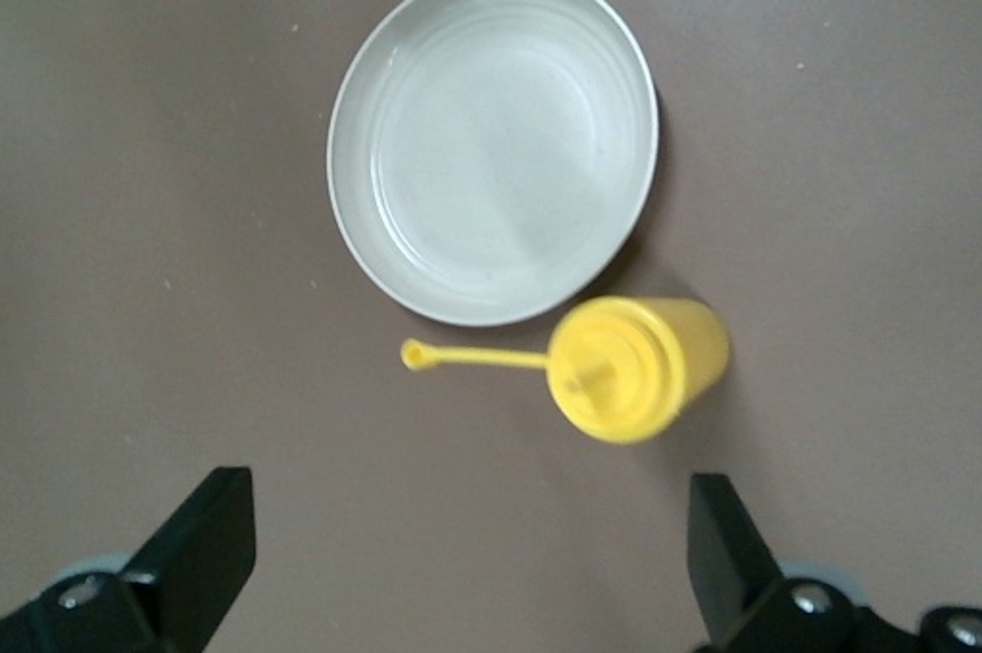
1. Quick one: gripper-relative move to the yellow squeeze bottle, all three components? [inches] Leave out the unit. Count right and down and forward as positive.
+1.7, -0.3, +2.7
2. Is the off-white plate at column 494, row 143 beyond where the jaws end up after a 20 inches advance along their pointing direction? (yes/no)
no
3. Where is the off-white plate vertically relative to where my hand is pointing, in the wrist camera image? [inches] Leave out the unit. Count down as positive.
-2.8
